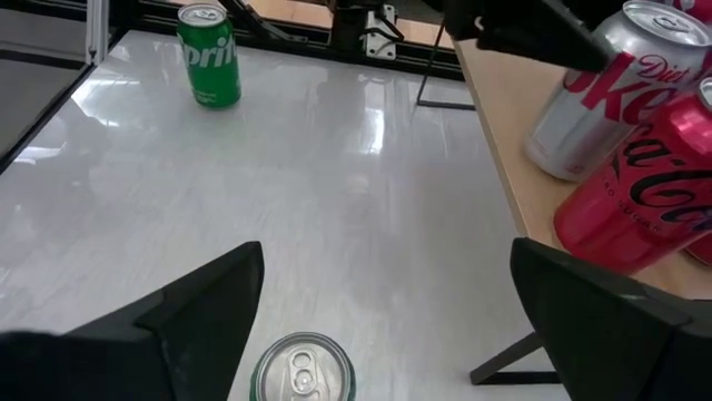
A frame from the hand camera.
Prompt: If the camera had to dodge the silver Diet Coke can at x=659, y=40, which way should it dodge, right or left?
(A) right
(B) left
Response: B

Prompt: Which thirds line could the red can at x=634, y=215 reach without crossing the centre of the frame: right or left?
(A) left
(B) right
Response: B

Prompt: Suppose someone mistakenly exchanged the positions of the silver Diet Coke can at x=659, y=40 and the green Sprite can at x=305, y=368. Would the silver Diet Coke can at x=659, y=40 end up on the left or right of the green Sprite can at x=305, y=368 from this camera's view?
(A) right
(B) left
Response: B

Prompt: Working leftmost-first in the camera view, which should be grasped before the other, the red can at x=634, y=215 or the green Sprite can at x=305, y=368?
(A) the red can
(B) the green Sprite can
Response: B

